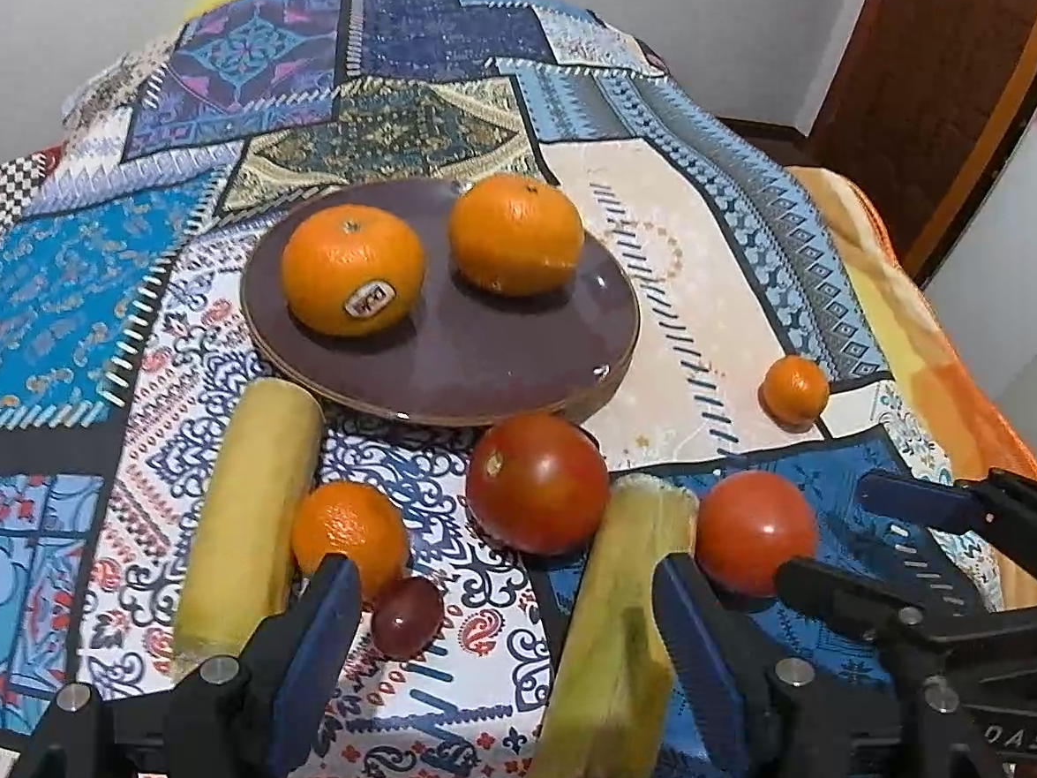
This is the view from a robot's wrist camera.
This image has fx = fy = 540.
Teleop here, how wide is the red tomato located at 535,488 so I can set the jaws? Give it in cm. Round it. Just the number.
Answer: 5
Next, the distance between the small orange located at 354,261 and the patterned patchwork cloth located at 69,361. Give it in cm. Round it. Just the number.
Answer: 17
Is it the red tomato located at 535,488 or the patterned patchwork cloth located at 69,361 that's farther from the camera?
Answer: patterned patchwork cloth
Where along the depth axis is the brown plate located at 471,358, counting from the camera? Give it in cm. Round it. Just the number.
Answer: 24
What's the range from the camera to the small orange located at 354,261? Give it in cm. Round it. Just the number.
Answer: 20
